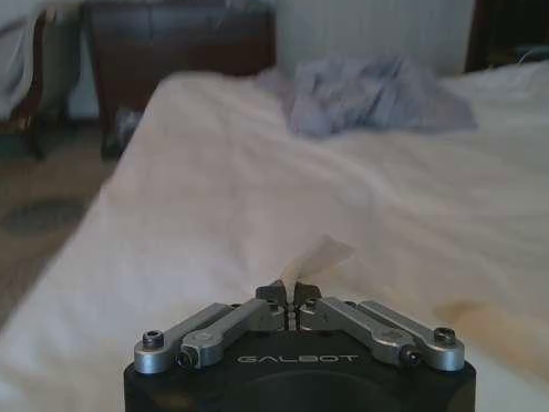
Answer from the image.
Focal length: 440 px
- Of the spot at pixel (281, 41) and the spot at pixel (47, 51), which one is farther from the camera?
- The spot at pixel (281, 41).
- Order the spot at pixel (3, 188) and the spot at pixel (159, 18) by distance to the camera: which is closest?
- The spot at pixel (3, 188).
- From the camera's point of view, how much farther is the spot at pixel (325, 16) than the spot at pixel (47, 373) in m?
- 2.71 meters.
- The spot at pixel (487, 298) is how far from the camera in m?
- 0.38 meters.
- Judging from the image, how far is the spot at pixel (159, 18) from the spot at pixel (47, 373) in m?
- 2.53 meters.
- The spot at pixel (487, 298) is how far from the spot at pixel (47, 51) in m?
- 2.54 meters.
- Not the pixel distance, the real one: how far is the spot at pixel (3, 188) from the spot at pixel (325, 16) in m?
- 2.29 meters.
